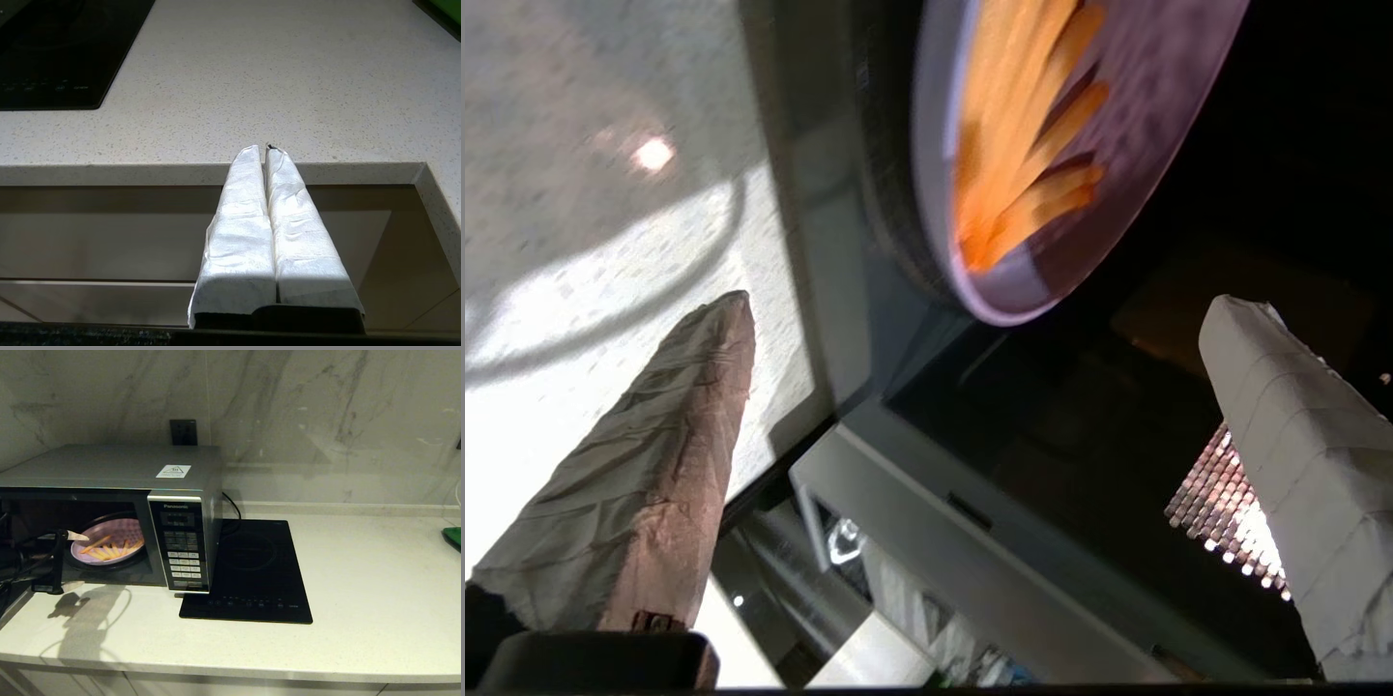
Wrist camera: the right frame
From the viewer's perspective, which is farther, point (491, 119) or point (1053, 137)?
point (1053, 137)

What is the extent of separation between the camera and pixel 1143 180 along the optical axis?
273 millimetres

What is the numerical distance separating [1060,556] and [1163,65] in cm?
20.3

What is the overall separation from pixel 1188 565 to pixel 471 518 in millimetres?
241

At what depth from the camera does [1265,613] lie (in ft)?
0.677

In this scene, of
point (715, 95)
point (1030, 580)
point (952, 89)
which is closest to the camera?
point (952, 89)

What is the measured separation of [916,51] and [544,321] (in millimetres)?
136

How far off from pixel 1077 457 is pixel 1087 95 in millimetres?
134

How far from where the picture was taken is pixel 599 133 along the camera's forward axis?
6.81 inches

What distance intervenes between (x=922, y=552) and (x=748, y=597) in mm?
164

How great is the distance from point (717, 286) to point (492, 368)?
0.255 feet

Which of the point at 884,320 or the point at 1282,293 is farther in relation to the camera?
the point at 1282,293

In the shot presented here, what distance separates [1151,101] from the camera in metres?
0.267

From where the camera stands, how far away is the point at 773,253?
25.1cm

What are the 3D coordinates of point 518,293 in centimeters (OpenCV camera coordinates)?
(-11.7, -1.6, 17.7)

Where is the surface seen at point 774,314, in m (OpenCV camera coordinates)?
(-0.067, -0.014, 0.269)

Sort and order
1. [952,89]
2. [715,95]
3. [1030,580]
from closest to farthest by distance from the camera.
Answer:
[952,89] < [715,95] < [1030,580]

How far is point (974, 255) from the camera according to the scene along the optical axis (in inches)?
7.69

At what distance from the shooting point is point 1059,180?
241mm

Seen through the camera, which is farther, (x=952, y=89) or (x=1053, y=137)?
(x=1053, y=137)

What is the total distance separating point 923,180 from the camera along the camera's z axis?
154 mm

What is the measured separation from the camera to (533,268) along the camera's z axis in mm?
178

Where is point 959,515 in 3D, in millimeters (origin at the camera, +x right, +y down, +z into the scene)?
(13, 71, 267)
